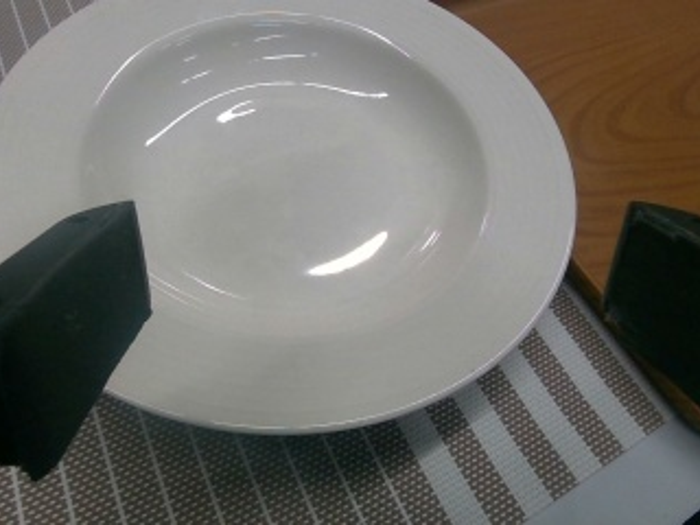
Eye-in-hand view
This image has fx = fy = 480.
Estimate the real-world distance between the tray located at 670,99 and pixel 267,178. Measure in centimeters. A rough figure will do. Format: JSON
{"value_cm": 22}
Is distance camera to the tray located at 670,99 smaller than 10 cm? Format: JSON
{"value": false}
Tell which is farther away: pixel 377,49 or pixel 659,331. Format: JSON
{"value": "pixel 377,49"}
